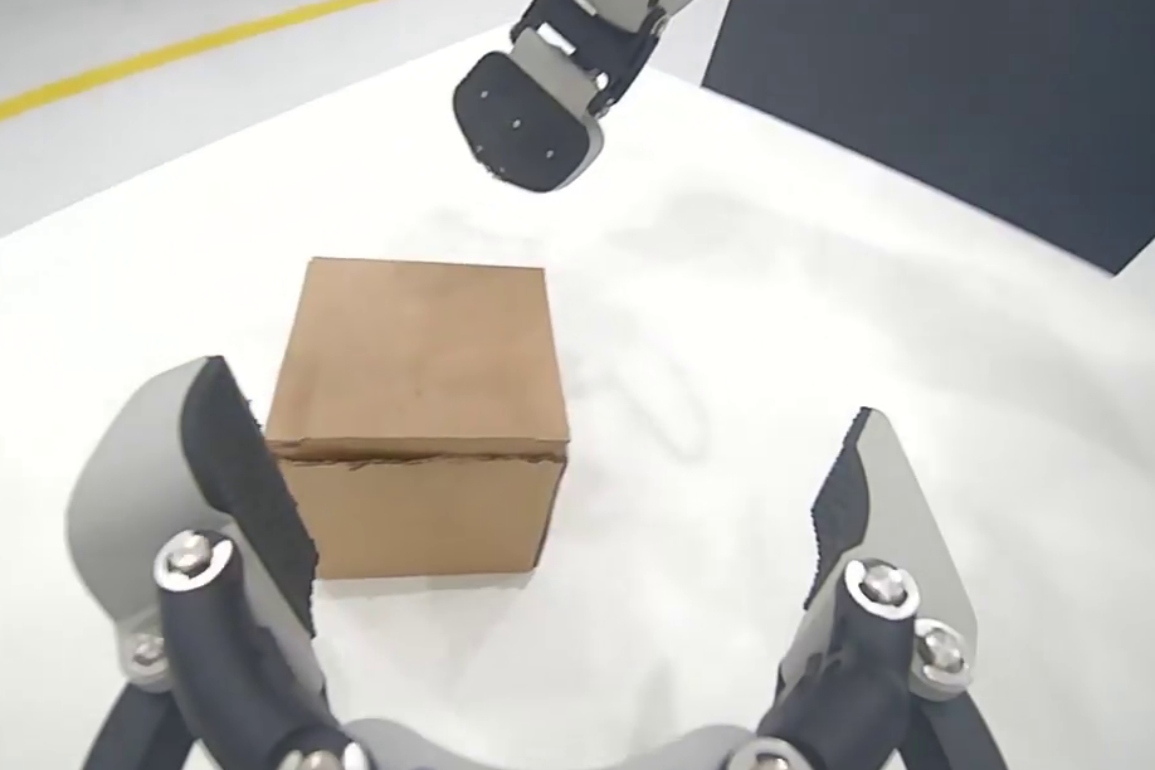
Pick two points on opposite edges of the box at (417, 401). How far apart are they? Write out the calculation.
Actual span ≈ 10.9 cm
Edge pixels: (417, 262), (417, 574)
Span in the image = 574 - 262 = 312 px
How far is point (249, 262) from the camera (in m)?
0.312
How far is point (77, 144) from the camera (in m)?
1.399
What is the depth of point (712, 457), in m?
0.274
